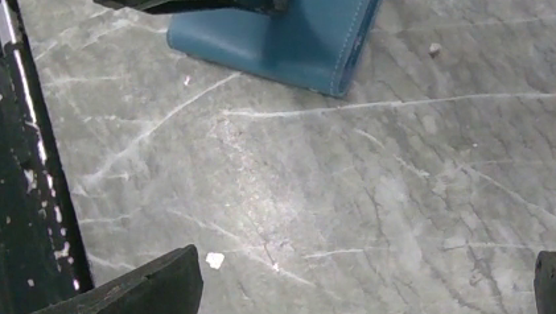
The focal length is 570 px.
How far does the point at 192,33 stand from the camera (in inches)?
12.79

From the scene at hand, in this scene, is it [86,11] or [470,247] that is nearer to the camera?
[470,247]

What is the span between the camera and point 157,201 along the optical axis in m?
0.334

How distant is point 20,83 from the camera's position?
387mm

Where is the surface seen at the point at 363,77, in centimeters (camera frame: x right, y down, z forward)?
(4.6, -4.2, 30.4)

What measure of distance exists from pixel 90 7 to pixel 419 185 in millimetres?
232

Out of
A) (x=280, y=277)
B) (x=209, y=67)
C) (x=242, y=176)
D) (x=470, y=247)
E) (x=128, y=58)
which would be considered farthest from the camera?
(x=128, y=58)

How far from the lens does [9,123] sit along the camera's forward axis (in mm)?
383

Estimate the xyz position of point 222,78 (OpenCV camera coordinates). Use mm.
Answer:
(-29, -43, 336)

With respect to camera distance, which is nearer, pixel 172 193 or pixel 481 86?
pixel 481 86

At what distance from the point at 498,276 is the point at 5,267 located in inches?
10.99

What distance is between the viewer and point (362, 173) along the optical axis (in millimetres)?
293

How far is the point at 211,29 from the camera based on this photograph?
32.0 cm

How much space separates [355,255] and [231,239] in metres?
0.069

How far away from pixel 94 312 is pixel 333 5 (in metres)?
0.226

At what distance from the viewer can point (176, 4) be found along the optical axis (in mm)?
274

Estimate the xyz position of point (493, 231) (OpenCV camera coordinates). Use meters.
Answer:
(0.103, 0.036, 0.262)

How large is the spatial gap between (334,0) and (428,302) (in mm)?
159

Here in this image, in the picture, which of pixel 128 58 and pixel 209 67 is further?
pixel 128 58

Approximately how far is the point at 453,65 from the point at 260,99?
0.106 m

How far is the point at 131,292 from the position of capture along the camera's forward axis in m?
0.117

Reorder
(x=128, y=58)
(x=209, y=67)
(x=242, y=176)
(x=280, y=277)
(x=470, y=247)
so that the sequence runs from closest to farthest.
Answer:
(x=470, y=247) → (x=280, y=277) → (x=242, y=176) → (x=209, y=67) → (x=128, y=58)

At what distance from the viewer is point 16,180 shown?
37.2cm
